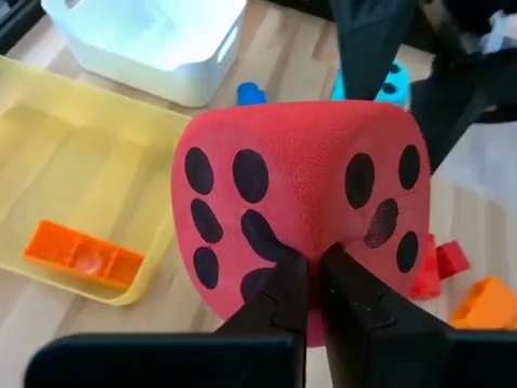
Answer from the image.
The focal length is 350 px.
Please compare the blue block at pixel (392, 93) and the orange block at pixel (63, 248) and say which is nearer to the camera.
the orange block
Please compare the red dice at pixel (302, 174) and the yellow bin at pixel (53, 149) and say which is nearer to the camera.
the red dice
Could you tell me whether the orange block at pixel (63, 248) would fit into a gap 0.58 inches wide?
no
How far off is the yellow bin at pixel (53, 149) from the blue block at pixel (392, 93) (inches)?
15.2 inches
